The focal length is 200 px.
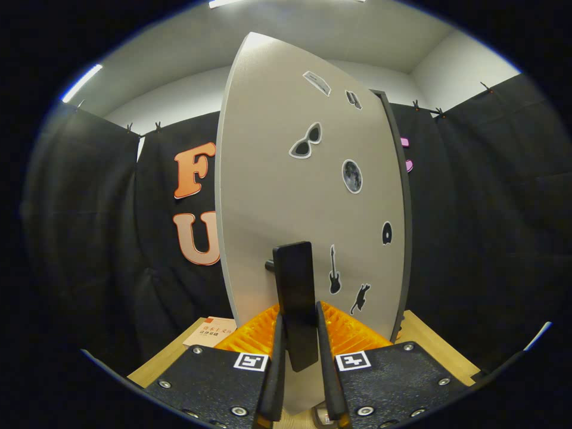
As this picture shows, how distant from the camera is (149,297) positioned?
0.796m

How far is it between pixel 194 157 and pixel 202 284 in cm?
70.8

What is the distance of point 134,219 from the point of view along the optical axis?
0.879 metres

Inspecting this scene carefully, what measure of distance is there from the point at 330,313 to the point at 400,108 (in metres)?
0.865

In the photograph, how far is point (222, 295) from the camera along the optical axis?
812 millimetres

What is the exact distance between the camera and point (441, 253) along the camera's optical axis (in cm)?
56.5

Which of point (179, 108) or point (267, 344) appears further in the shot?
point (179, 108)

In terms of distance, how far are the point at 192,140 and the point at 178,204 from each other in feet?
1.233

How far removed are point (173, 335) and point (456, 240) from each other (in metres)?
1.538

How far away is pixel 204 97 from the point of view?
907 mm

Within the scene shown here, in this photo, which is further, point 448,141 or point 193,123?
point 193,123

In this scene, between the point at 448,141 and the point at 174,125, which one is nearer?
the point at 448,141

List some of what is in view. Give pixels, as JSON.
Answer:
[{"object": "wooden tabletop", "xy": [426, 345]}, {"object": "black handle", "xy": [296, 297]}, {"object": "booklet", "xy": [209, 332]}, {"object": "cabinet door", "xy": [296, 196]}]

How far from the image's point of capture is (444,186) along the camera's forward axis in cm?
56.2

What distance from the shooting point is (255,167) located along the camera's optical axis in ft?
0.392

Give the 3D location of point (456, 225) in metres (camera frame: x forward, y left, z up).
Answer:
(0.550, -0.664, -0.041)

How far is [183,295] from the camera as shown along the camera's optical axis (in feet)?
2.765

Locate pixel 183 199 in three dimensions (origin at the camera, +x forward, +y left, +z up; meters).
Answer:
(0.850, 0.494, 0.088)
